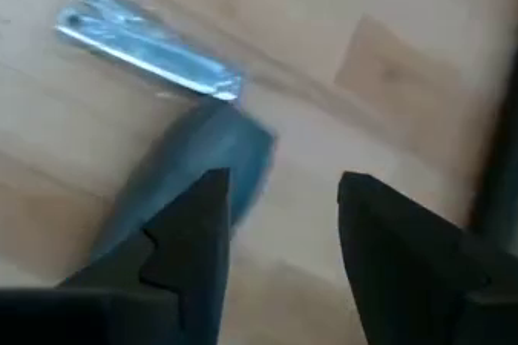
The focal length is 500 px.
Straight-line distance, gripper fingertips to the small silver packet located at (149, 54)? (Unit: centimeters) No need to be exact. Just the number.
12
